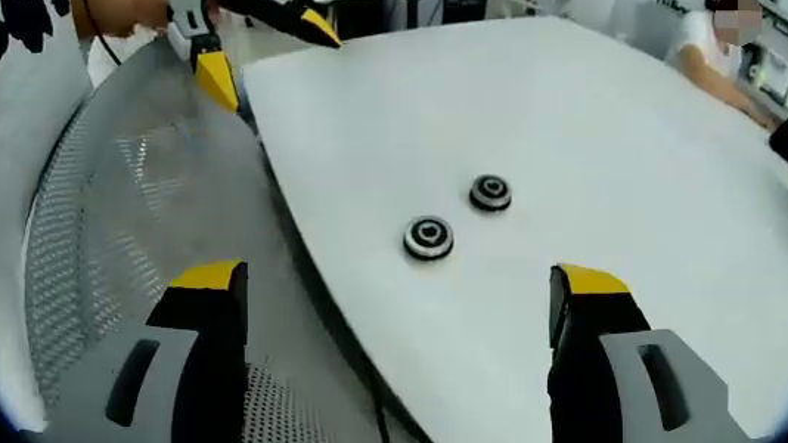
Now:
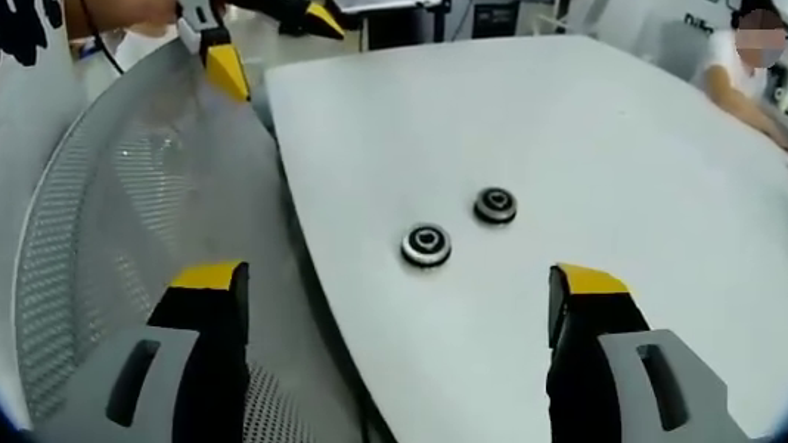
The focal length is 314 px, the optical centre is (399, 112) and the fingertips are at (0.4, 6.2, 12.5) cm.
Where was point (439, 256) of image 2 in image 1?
[442, 248]
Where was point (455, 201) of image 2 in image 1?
[450, 190]
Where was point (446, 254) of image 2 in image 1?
[449, 246]
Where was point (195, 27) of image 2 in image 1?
[185, 32]
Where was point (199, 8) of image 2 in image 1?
[191, 12]
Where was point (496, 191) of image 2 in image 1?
[491, 178]
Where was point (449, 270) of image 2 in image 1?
[452, 262]
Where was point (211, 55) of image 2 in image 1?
[200, 62]
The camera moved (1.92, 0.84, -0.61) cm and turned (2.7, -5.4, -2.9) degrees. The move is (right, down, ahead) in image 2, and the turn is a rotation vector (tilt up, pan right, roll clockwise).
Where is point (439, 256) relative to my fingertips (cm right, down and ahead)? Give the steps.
Same point in image 1: (442, 248)
Lens distortion: small
Corrected for the turn = (442, 248) rotated by (-2.7, 5.4, 2.9) degrees = (466, 271)
Parallax in x = 466 - 439 = 27 px
Pixels from centre = 466 - 399 = 67 px
Depth = (focal length · move right - pixels from centre · move ahead) / parallax = (314 · 1.92 - 67 · (-0.61)) / 27 = (602.88 - (-40.87)) / 27 = 643.75 / 27 = 23.8 cm
Right of the camera ≈ 3.3 cm
Down from the camera ≈ 11.8 cm
From the fingertips = (right, down, depth) - fingertips = (3.3, 11.8, 23.8) - (0.4, 6.2, 12.5) = (2.9, 5.6, 11.3) cm
Between the fingers? no
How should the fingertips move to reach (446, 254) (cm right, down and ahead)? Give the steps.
Same point in image 1: (449, 246)
Lens distortion: small
Corrected for the turn = (449, 246) rotated by (-2.7, 5.4, 2.9) degrees = (474, 270)
Parallax in x = 474 - 446 = 28 px
Pixels from centre = 474 - 399 = 75 px
Depth = (focal length · move right - pixels from centre · move ahead) / parallax = (314 · 1.92 - 75 · (-0.61)) / 28 = (602.88 - (-45.75)) / 28 = 648.63 / 28 = 23.2 cm
Right of the camera ≈ 3.7 cm
Down from the camera ≈ 11.4 cm
From the fingertips = (right, down, depth) - fingertips = (3.7, 11.4, 23.2) - (0.4, 6.2, 12.5) = (3.3, 5.2, 10.7) cm
Between the fingers? no
